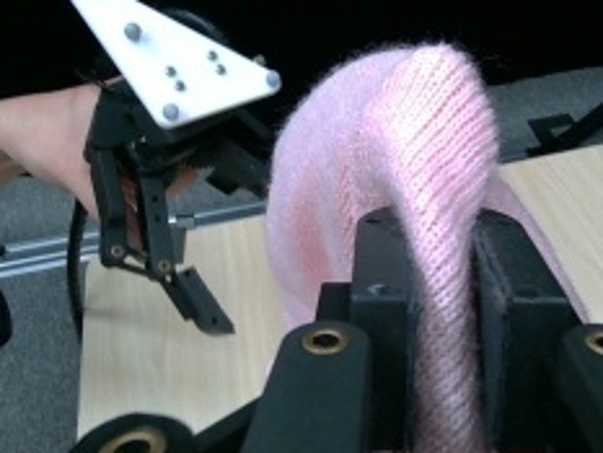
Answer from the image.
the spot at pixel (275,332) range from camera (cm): 51.9
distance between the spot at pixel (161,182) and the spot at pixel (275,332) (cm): 26.0
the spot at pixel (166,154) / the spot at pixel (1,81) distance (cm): 98.2
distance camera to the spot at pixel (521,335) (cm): 7.2
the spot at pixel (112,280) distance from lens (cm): 57.4
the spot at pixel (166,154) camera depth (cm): 28.3
